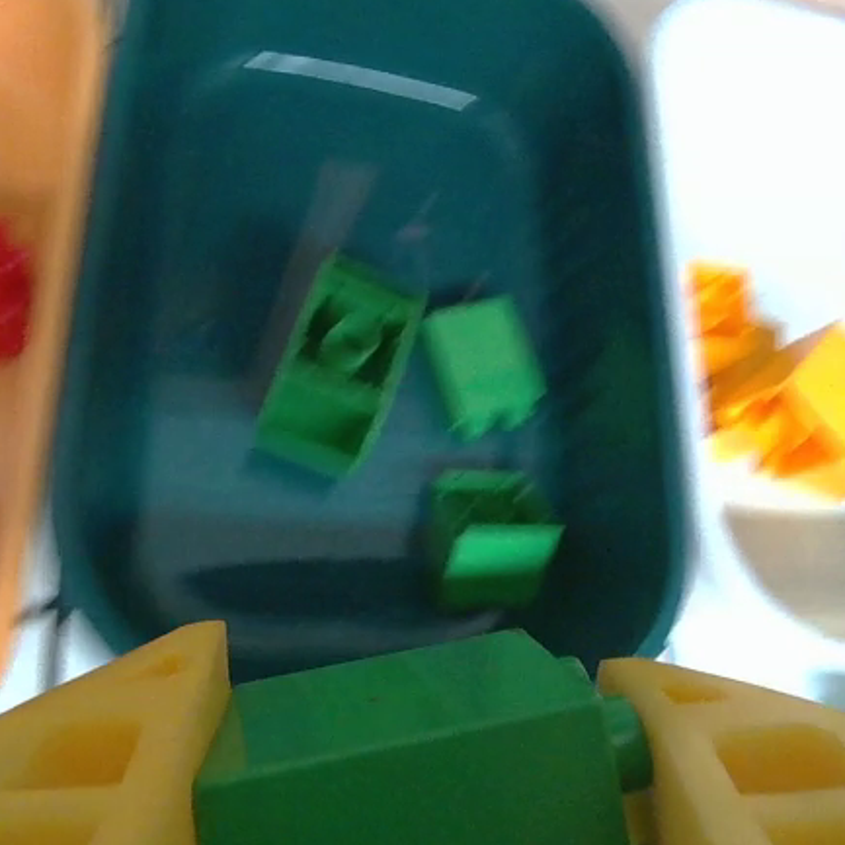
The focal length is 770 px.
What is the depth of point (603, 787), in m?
0.065
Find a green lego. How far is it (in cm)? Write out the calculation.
Pixel: (344, 362)
Edges: (304, 463), (376, 280)
Apparent size = √((376 - 304)² + (463 - 280)²) = 197 px
Real size ≈ 5.9 cm
Distance from the camera = focal length · real size / apparent size = 770 · 5.9 / 197 = 23.1 cm
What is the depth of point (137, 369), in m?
0.235
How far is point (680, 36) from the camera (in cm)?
28.1
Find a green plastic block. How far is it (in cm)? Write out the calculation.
Pixel: (451, 756)
Edges: (211, 749), (611, 749)
Apparent size = 611 - 211 = 400 px
Real size ≈ 3.5 cm
Distance from the camera = focal length · real size / apparent size = 770 · 3.5 / 400 = 6.7 cm
